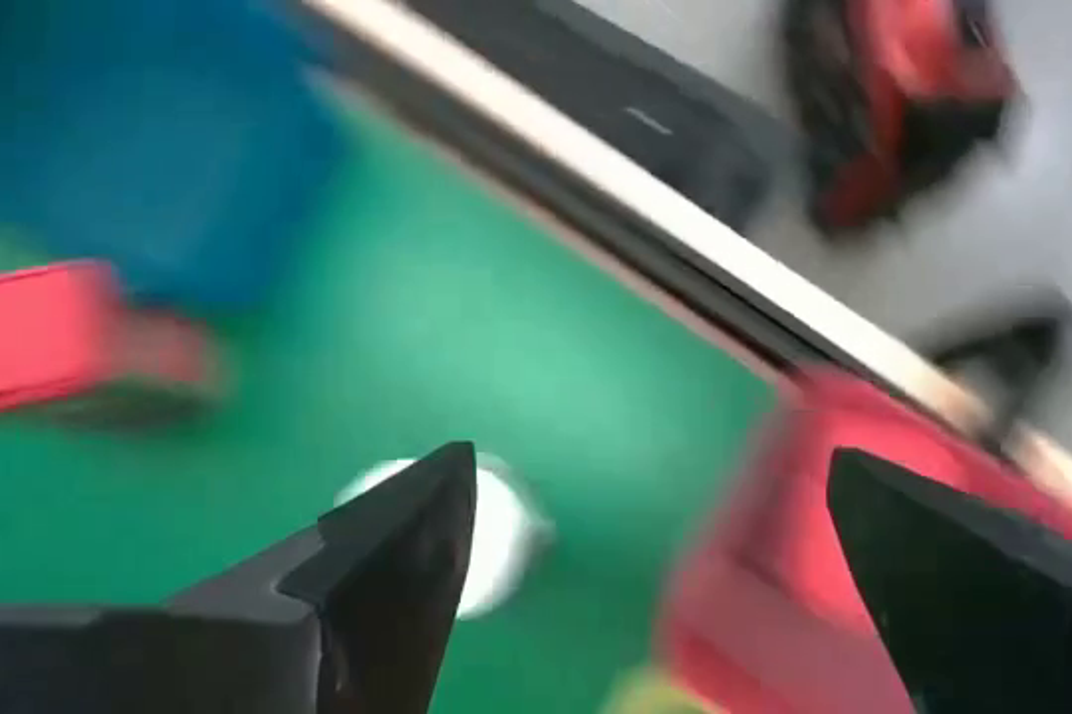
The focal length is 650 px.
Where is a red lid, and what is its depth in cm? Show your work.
Position in the image: (34, 316)
Edges: (17, 273), (44, 399)
Size in the image = sqrt((44 - 17)^2 + (399 - 273)^2) = 129 px
Real size: about 4.6 cm
Depth = focal length * real size / size in the image = 650 * 4.6 / 129 = 23.2 cm
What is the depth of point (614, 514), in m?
0.29
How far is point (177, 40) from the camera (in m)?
0.34
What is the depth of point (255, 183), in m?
0.27
